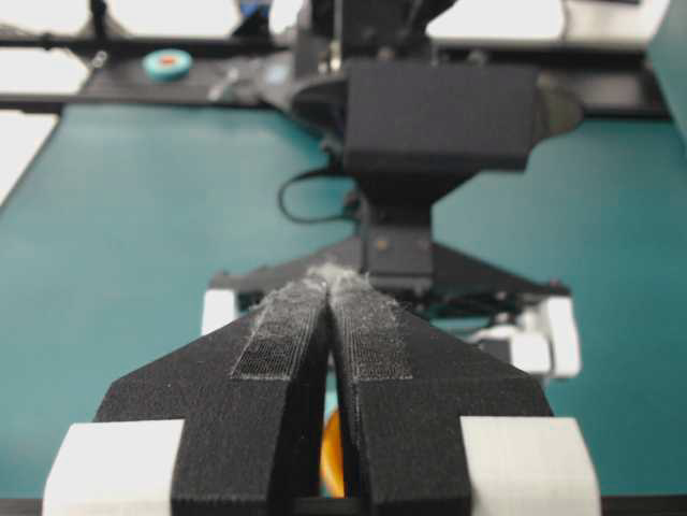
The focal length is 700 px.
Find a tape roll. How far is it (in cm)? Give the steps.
Location: (166, 65)
Edges: (142, 65), (191, 65)
Span in the image = 191 - 142 = 49 px
True span ≈ 6.0 cm
Distance = focal length * true span / span in the image = 700 * 6.0 / 49 = 85.7 cm
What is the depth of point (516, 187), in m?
0.671
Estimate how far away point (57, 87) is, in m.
0.823
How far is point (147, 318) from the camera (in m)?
0.519
